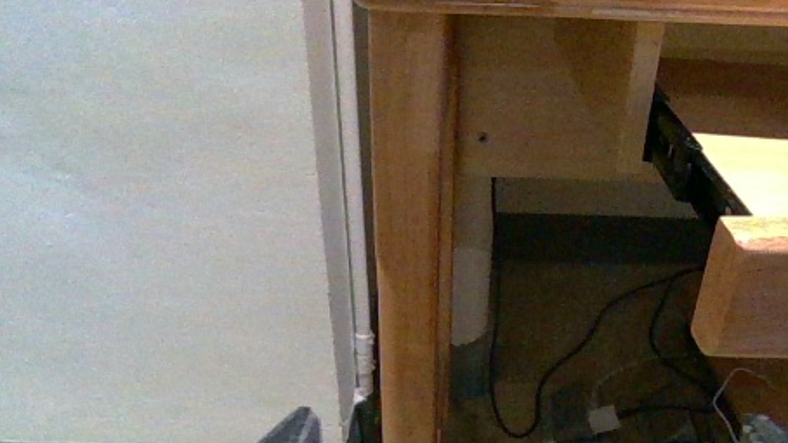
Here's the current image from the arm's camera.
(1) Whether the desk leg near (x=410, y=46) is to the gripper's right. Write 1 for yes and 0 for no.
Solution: 0
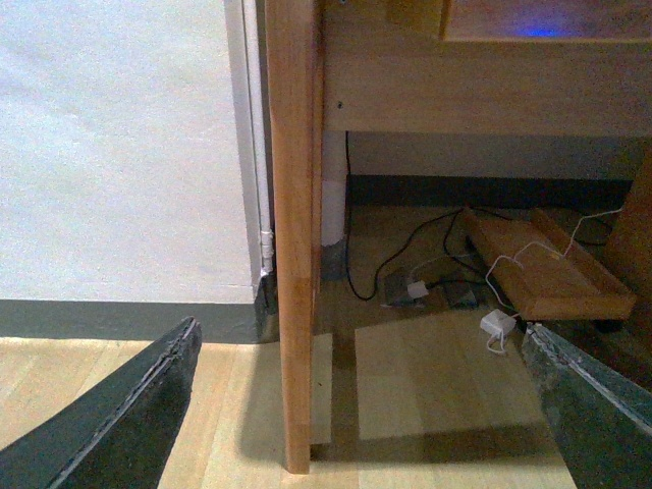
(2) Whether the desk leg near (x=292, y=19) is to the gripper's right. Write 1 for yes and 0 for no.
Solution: 0
